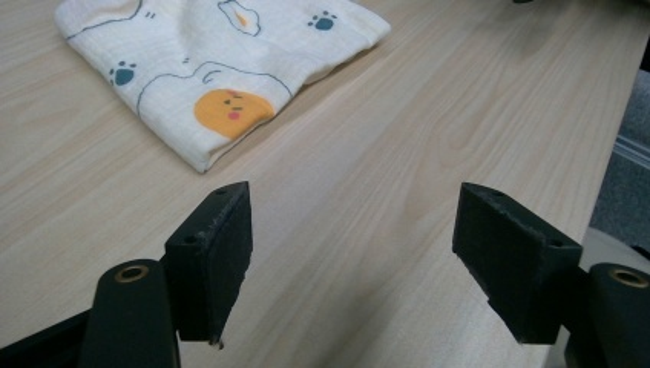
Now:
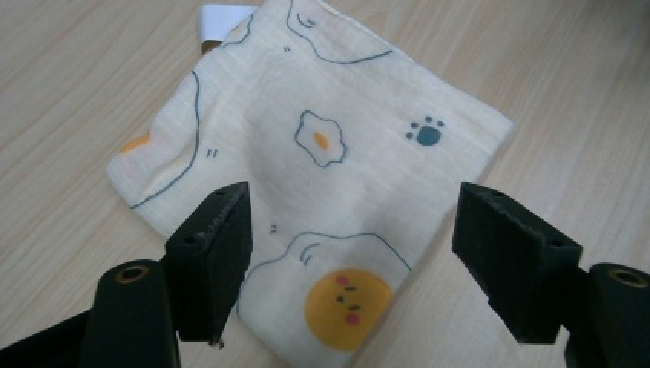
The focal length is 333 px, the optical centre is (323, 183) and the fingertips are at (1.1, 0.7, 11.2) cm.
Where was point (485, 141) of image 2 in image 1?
[366, 31]
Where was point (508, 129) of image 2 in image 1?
[385, 28]
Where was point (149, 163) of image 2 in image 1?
[93, 3]
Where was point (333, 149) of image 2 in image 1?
[250, 28]
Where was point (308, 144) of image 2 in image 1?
[230, 18]
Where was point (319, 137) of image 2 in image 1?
[241, 18]
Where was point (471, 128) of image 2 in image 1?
[357, 23]
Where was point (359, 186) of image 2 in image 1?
[264, 48]
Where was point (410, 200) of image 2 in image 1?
[301, 56]
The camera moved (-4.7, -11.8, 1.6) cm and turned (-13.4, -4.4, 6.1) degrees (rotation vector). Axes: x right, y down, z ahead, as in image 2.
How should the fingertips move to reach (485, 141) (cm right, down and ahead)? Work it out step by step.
Match in image 1: (366, 31)
Lens distortion: small
Without the rotation = (366, 31) rotated by (13.4, 4.4, -6.1) degrees = (377, -85)
Parallax in y = -85 - 141 = -226 px
Pixels from centre = -85 - 183 = -268 px
Depth = (focal length · move down - pixels from centre · move ahead) / parallax = (333 · (-11.8) - (-268) · 1.6) / (-226) = (-3929.4 - (-428.8)) / (-226) = -3500.6 / (-226) = 15.5 cm
Right of the camera = (x - centre x) · depth / focal length = (485 - 323) · 15.5 / 333 = 7.5 cm
Down from the camera = (y - centre y) · depth / focal length = (141 - 183) · 15.5 / 333 = -2.0 cm
Offset = (right, down, depth) - fingertips = (7.5, -2.0, 15.5) - (1.1, 0.7, 11.2) = (6.4, -2.7, 4.3) cm
Would closing now pinch that exact spot? no
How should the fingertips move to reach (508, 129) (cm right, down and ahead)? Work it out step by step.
Match in image 1: (385, 28)
Lens distortion: small
Without the rotation = (385, 28) rotated by (13.4, 4.4, -6.1) degrees = (400, -93)
Parallax in y = -93 - 129 = -222 px
Pixels from centre = -93 - 183 = -276 px
Depth = (focal length · move down - pixels from centre · move ahead) / parallax = (333 · (-11.8) - (-276) · 1.6) / (-222) = (-3929.4 - (-441.6)) / (-222) = -3487.8 / (-222) = 15.7 cm
Right of the camera = (x - centre x) · depth / focal length = (508 - 323) · 15.7 / 333 = 8.7 cm
Down from the camera = (y - centre y) · depth / focal length = (129 - 183) · 15.7 / 333 = -2.5 cm
Offset = (right, down, depth) - fingertips = (8.7, -2.5, 15.7) - (1.1, 0.7, 11.2) = (7.6, -3.2, 4.5) cm
Would closing now pinch that exact spot? no
